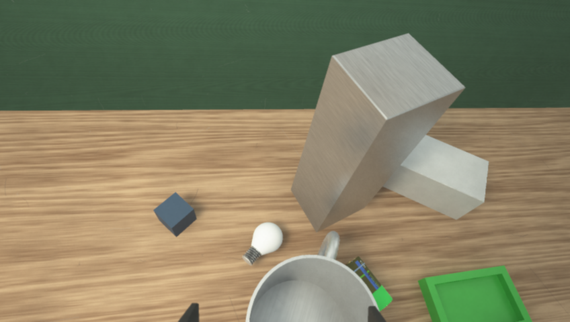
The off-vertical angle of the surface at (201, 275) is 90 degrees.
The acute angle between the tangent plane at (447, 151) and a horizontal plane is 0 degrees.
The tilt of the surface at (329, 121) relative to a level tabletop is 90 degrees.
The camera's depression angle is 58 degrees.
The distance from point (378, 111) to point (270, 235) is 0.177 meters.
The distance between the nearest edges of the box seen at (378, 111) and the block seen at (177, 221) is 0.111 meters.
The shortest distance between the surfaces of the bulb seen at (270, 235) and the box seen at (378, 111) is 0.038 meters.
